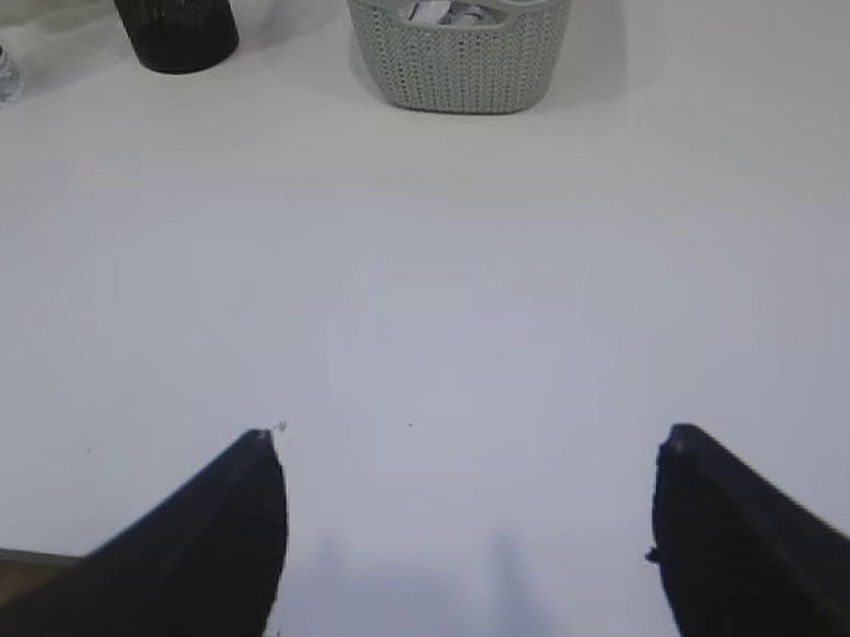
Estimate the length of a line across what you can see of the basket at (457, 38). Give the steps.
True size ≈ 13.9 cm
Edge pixels: (357, 44), (561, 44)
Size in the image = 561 - 357 = 204 px
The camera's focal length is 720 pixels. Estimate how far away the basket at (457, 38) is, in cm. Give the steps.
Distance = focal length × true size / size in the image = 720 × 13.9 / 204 = 49.1 cm
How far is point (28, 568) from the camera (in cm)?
33.2
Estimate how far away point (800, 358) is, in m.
0.387
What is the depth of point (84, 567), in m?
0.079
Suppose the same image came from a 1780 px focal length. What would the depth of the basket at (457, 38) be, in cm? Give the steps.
Distance = focal length × true size / size in the image = 1780 × 13.9 / 204 = 121.3 cm
